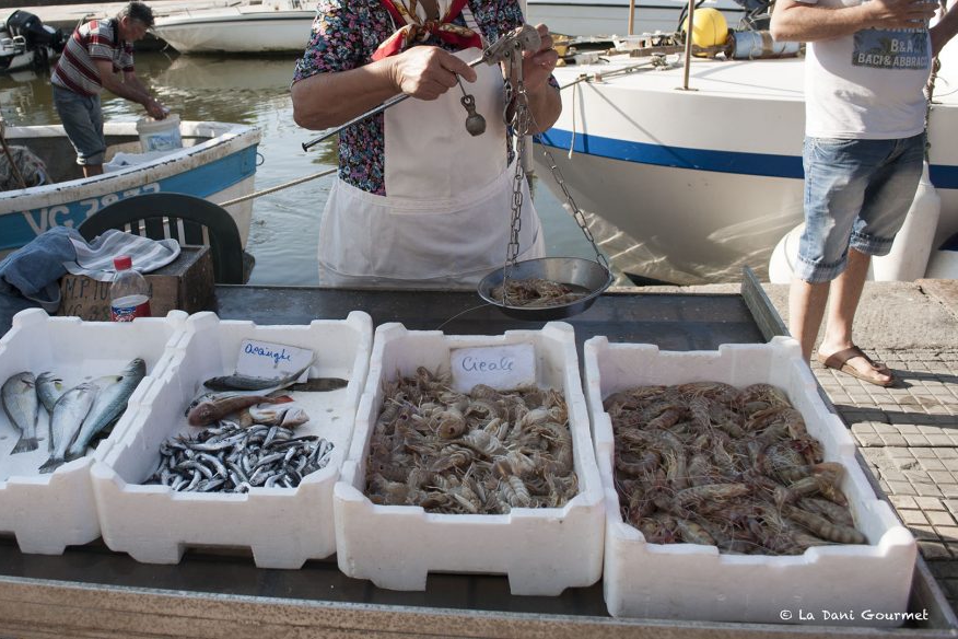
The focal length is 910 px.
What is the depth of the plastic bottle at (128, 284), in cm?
272.1
